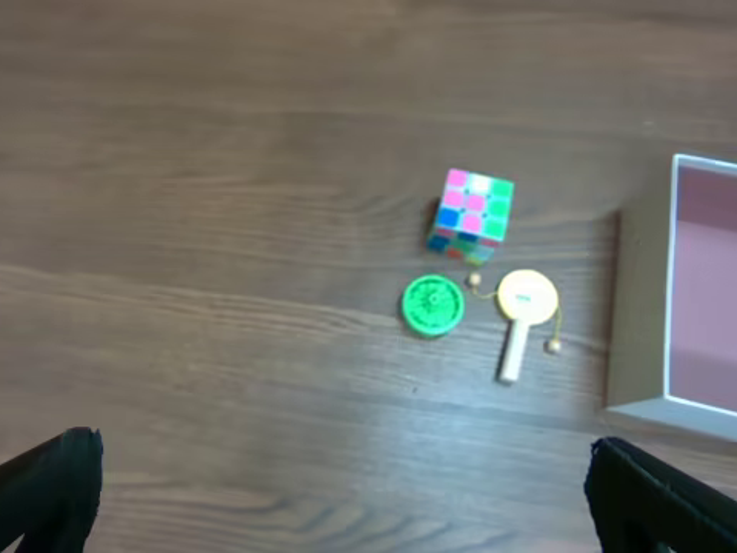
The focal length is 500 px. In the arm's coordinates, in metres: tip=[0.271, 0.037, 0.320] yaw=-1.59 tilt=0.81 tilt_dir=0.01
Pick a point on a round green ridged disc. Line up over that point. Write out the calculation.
Round green ridged disc: at (433, 304)
Spot straight below the gripper: (359, 462)
Error right in the picture ≈ 0.063 m
Error up in the picture ≈ 0.126 m
Picture right, in the arm's axes = (cos(yaw), sin(yaw)) = (cos(-1.59), sin(-1.59)) = (-0.019, -1.000)
Picture up, in the arm's axes = (-sin(yaw), cos(yaw)) = (1.000, -0.019)
Move = error right × picture right + error up × picture up = 0.063 × (-0.019, -1.000) + 0.126 × (1.000, -0.019) = (0.125, -0.065) m
Goal = tip + move = (0.271, 0.037) + (0.125, -0.065) = (0.396, -0.028) m
Distance to move = √(0.125² + (-0.065)²) = 0.141 m
Lined up already (within 0.02 m)? 0.141 ≥ 0.02, so no
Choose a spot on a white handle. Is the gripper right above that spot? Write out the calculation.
White handle: at (516, 344)
Spot straight below the gripper: (359, 462)
Error right in the picture ≈ 0.132 m
Error up in the picture ≈ 0.095 m
Picture right, in the arm's axes = (cos(yaw), sin(yaw)) = (cos(-1.59), sin(-1.59)) = (-0.019, -1.000)
Picture up, in the arm's axes = (-sin(yaw), cos(yaw)) = (1.000, -0.019)
Move = error right × picture right + error up × picture up = 0.132 × (-0.019, -1.000) + 0.095 × (1.000, -0.019) = (0.092, -0.134) m
Goal = tip + move = (0.271, 0.037) + (0.092, -0.134) = (0.363, -0.097) m
Distance to move = √(0.092² + (-0.134)²) = 0.163 m
Lined up (within 0.02 m)? 0.163 ≥ 0.02, so no
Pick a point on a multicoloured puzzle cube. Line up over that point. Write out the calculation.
Multicoloured puzzle cube: at (466, 234)
Spot straight below the gripper: (359, 462)
Error right in the picture ≈ 0.090 m
Error up in the picture ≈ 0.177 m
Picture right, in the arm's axes = (cos(yaw), sin(yaw)) = (cos(-1.59), sin(-1.59)) = (-0.019, -1.000)
Picture up, in the arm's axes = (-sin(yaw), cos(yaw)) = (1.000, -0.019)
Move = error right × picture right + error up × picture up = 0.090 × (-0.019, -1.000) + 0.177 × (1.000, -0.019) = (0.175, -0.093) m
Goal = tip + move = (0.271, 0.037) + (0.175, -0.093) = (0.446, -0.056) m
Distance to move = √(0.175² + (-0.093)²) = 0.198 m
Lined up already (within 0.02 m)? 0.198 ≥ 0.02, so no
